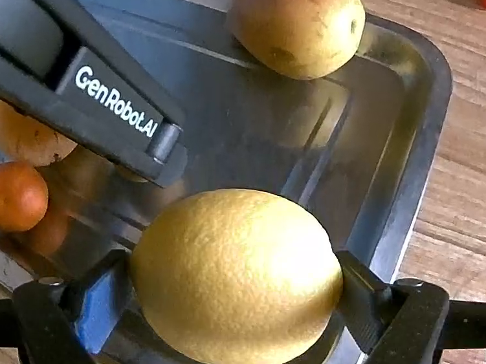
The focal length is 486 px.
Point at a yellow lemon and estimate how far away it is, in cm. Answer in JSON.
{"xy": [235, 277], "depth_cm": 10.9}
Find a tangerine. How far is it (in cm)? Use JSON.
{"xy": [13, 195], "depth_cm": 18.4}
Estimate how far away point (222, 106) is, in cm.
23.3
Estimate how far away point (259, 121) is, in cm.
22.7
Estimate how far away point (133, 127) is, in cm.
9.3
